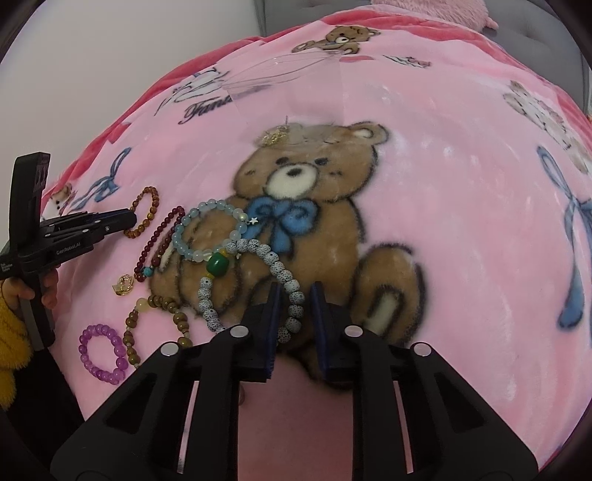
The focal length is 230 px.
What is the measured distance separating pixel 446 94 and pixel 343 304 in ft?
0.926

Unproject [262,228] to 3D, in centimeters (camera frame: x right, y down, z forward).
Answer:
(-2.1, -0.4, 15.1)

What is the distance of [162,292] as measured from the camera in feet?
0.463

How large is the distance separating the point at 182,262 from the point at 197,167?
121mm

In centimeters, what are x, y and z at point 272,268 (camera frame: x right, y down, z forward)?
(-1.2, 2.0, 13.1)

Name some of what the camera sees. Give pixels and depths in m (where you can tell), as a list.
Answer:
- green stone (218, 264): 0.136 m
- pale blue glass-bead bracelet (207, 229)
- dark red bead strand (159, 241)

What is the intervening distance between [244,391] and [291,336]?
40 mm

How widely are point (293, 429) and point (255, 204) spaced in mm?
147

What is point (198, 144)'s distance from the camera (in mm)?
254

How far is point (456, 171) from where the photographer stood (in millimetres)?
134

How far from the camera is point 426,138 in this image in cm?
16.3

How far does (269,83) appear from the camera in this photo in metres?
0.142

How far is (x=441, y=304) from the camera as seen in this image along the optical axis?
93mm

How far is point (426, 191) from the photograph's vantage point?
13.2cm

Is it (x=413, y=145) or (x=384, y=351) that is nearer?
(x=384, y=351)

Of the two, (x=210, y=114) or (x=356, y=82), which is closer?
(x=356, y=82)

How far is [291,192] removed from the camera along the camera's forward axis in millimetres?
163

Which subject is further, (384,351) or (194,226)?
(194,226)
